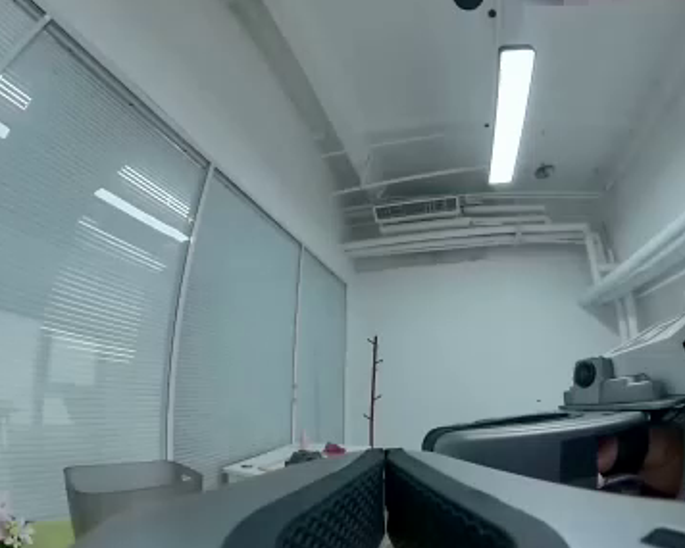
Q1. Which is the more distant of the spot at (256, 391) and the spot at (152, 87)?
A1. the spot at (256, 391)

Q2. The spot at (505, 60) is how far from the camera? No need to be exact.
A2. approximately 1.3 metres

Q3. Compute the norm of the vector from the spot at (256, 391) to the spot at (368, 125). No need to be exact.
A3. approximately 2.4 metres

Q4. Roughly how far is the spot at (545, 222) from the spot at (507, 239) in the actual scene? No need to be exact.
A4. approximately 0.5 metres

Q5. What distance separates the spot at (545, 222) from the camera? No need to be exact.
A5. approximately 2.7 metres

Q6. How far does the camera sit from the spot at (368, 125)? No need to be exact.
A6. approximately 2.6 metres

